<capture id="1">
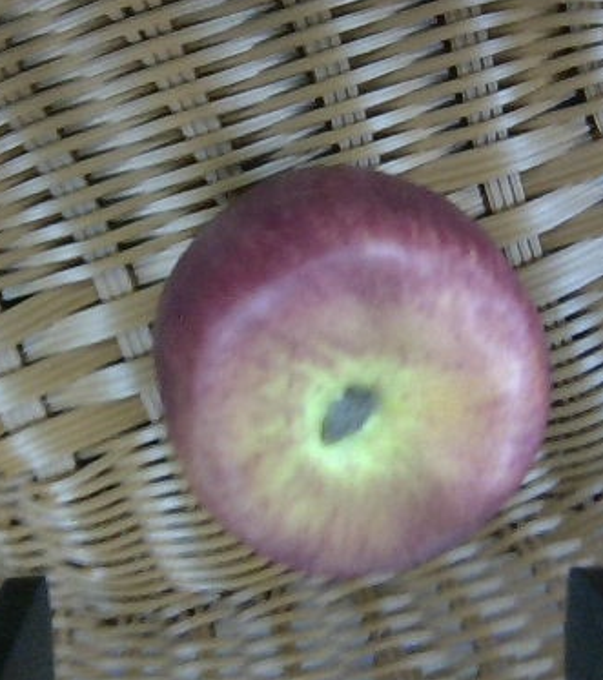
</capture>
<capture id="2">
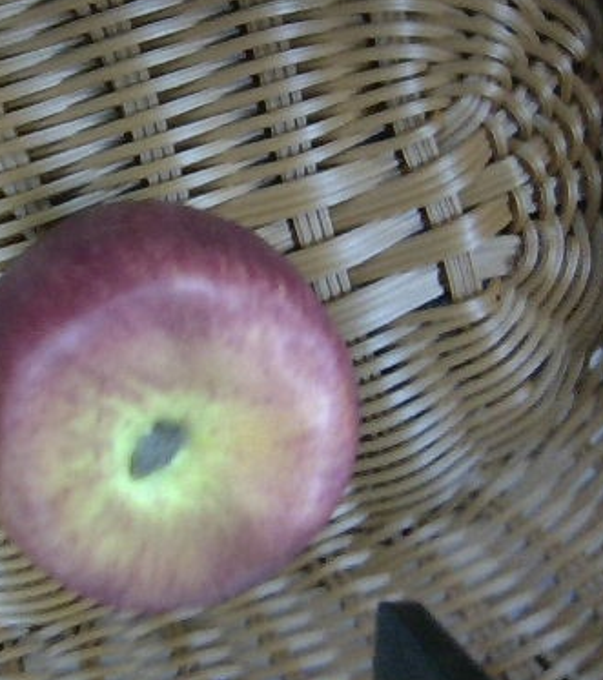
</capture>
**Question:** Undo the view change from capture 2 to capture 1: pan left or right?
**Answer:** right

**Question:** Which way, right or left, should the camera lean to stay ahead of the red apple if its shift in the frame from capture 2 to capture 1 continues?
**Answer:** right

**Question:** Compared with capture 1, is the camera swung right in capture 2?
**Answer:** yes

